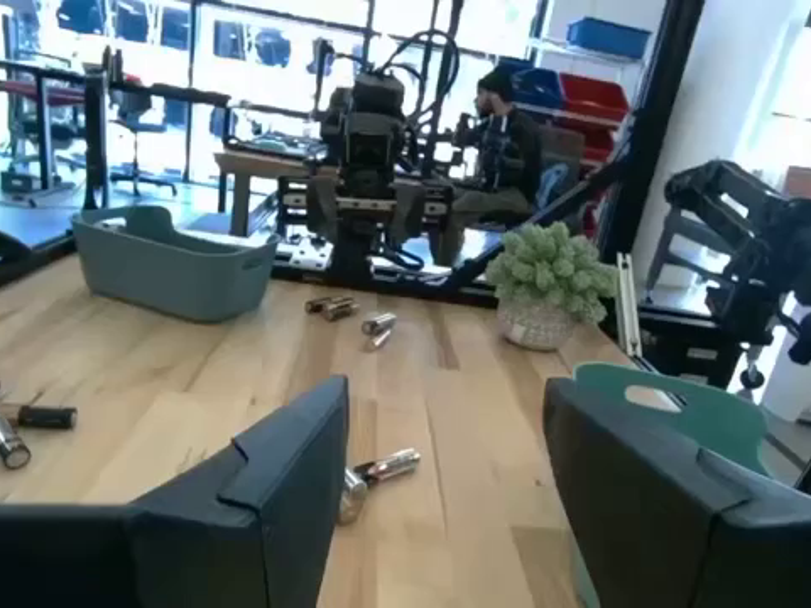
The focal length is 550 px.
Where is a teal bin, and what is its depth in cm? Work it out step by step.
Location: (191, 277)
Endpoints: (77, 238), (265, 287)
Apparent size = √((265 − 77)² + (287 − 238)²) = 194 px
Physical size ≈ 17.6 cm
Depth = focal length × physical size ÷ apparent size = 550 × 17.6 ÷ 194 = 49.9 cm
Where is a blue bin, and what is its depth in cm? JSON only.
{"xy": [612, 39], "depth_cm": 277.3}
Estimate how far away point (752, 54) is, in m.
3.000
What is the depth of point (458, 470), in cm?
36.2
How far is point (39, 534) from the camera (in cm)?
3.6
